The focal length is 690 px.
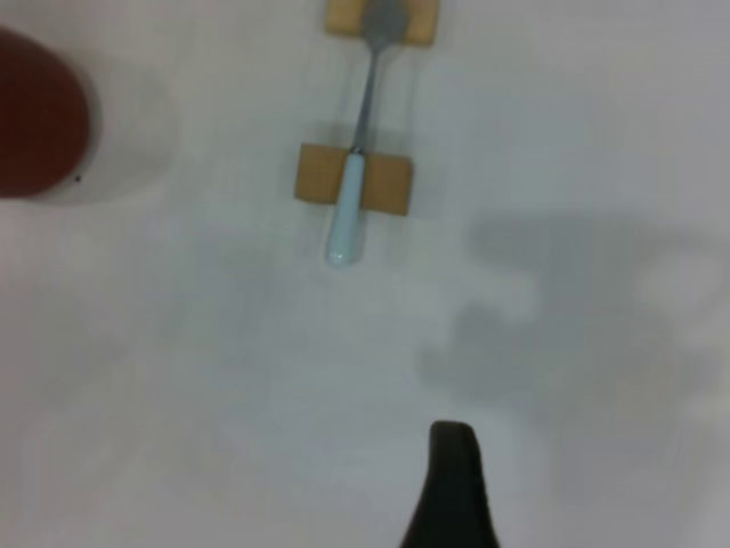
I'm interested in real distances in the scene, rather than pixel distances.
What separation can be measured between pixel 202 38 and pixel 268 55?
1.65 inches

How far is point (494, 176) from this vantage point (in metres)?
0.40

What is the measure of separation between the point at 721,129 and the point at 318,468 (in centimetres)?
29.7

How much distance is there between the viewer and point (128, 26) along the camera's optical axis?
1.392ft

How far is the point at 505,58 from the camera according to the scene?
0.40m

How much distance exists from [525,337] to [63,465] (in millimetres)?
285

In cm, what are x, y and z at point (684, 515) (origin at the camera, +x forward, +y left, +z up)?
(38.3, -17.9, -12.9)

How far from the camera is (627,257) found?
391 millimetres

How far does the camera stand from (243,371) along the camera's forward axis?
0.41 metres

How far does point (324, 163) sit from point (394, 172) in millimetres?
39

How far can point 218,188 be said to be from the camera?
16.37 inches

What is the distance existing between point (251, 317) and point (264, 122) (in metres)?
0.12

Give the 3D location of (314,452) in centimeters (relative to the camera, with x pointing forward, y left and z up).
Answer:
(40.6, 2.6, -10.1)

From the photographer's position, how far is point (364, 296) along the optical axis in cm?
40.5

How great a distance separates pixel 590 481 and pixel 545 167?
0.18 metres

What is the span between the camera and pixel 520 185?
0.40 meters

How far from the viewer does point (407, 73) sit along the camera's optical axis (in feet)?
1.33

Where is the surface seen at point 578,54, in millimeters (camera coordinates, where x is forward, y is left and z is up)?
(397, -125, 128)
